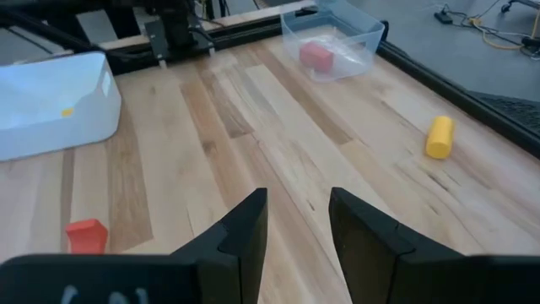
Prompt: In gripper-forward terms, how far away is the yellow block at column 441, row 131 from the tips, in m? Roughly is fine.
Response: 0.26

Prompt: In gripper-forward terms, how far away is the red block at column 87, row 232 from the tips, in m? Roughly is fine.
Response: 0.14

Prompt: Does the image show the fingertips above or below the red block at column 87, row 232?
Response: above

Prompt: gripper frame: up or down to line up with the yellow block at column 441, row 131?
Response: down

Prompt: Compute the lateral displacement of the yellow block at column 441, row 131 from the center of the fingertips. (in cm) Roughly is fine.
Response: right by 22

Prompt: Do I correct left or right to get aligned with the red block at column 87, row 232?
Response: left

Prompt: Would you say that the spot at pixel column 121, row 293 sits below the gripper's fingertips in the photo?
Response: yes

